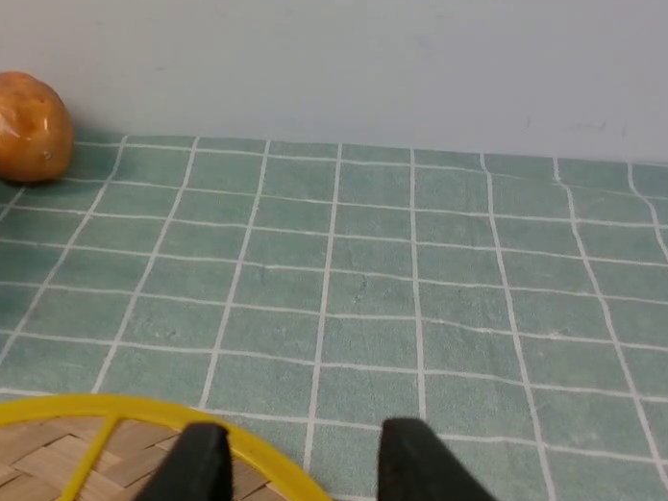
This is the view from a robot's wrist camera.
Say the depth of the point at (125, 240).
17.6in, roughly.

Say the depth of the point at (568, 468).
13.1in, roughly.

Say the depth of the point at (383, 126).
21.4in, roughly.

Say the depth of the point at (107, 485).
11.5in, roughly.

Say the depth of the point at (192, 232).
18.1in, roughly.

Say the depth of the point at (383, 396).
14.1in, roughly.

